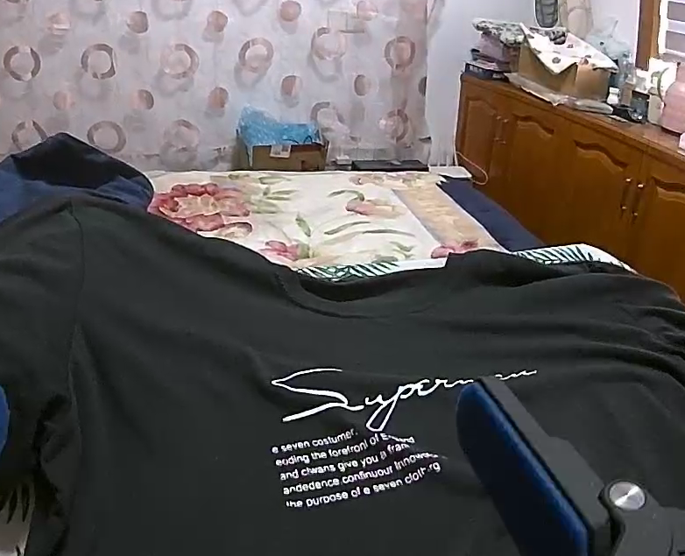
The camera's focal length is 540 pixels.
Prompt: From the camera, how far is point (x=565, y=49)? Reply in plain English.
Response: That's 1.81 m.

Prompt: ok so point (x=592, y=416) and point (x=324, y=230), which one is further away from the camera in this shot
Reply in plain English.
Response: Point (x=324, y=230) is farther.

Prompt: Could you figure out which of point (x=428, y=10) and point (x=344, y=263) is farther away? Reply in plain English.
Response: Point (x=428, y=10) is farther.

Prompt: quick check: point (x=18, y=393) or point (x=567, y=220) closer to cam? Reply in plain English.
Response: That would be point (x=18, y=393).

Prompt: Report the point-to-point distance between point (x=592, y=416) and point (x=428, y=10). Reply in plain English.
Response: Looks like 2.15 m.

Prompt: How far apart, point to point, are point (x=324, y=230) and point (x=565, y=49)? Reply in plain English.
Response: The distance is about 1.31 m.

